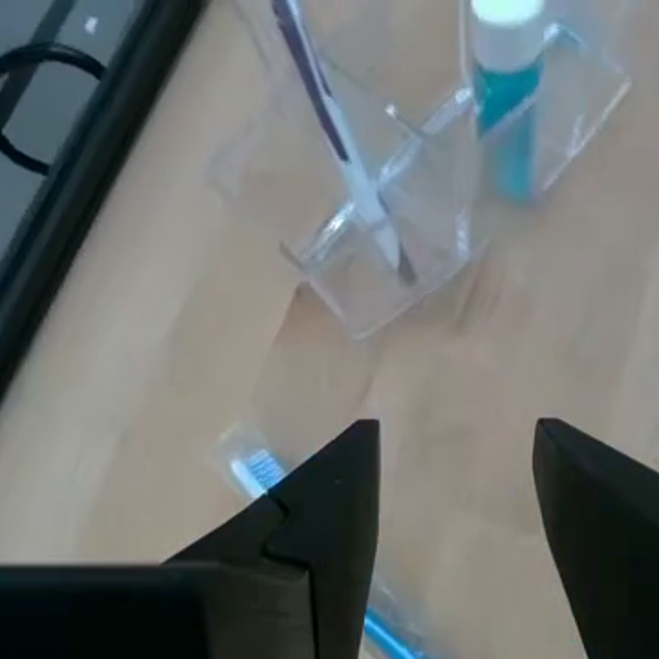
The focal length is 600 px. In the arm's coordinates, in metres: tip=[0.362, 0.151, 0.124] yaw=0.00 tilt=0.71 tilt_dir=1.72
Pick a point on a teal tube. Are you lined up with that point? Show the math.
Teal tube: pixel (504, 99)
Spot straight below the gripper: (468, 496)
Gap right in the image ~ 0.019 m
Gap up in the image ~ 0.120 m
Image right, in the arm's axes = (cos(yaw), sin(yaw)) = (cos(0.00), sin(0.00)) = (1.000, 0.000)
Image up, in the arm's axes = (-sin(yaw), cos(yaw)) = (0.000, 1.000)
Move = gap right * image right + gap up * image up = 0.019 * (1.000, 0.000) + 0.120 * (0.000, 1.000) = (0.019, 0.120) m
Goal = tip + move = (0.362, 0.151) + (0.019, 0.120) = (0.381, 0.271) m
Distance to move = sqrt(0.019**2 + 0.120**2) = 0.121 m
Lined up (within 0.02 m)? 0.121 >= 0.02, so no
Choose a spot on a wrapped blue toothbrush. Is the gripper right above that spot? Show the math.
Wrapped blue toothbrush: pixel (251, 475)
Spot straight below the gripper: (468, 496)
Gap right in the image ~ -0.082 m
Gap up in the image ~ 0.008 m
Image right, in the arm's axes = (cos(yaw), sin(yaw)) = (cos(0.00), sin(0.00)) = (1.000, 0.000)
Image up, in the arm's axes = (-sin(yaw), cos(yaw)) = (0.000, 1.000)
Move = gap right * image right + gap up * image up = -0.082 * (1.000, 0.000) + 0.008 * (0.000, 1.000) = (-0.082, 0.008) m
Goal = tip + move = (0.362, 0.151) + (-0.082, 0.008) = (0.280, 0.159) m
Distance to move = sqrt((-0.082)**2 + 0.008**2) = 0.082 m
Lined up (within 0.02 m)? 0.082 >= 0.02, so no
